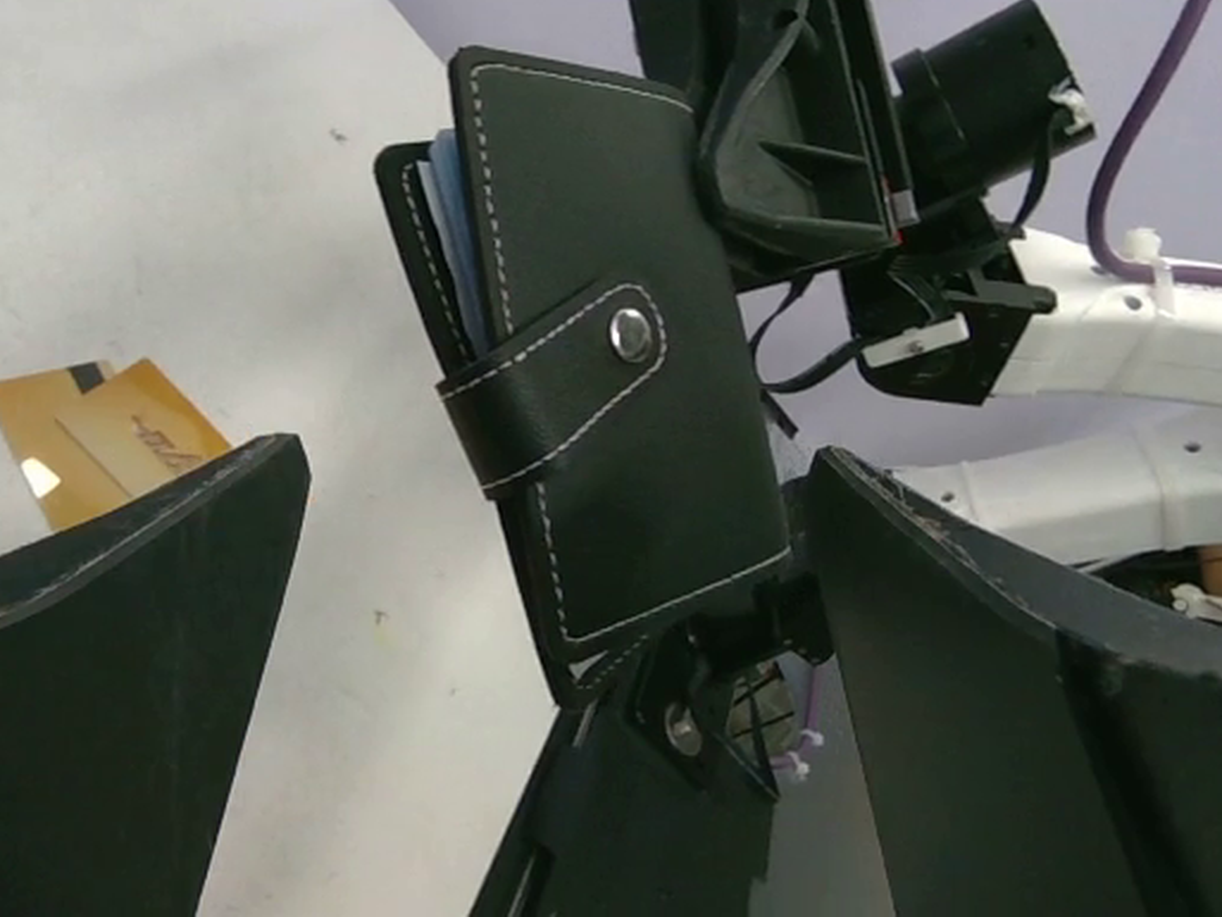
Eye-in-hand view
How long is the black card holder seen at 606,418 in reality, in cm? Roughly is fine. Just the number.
11

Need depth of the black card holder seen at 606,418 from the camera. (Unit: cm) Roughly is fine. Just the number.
17

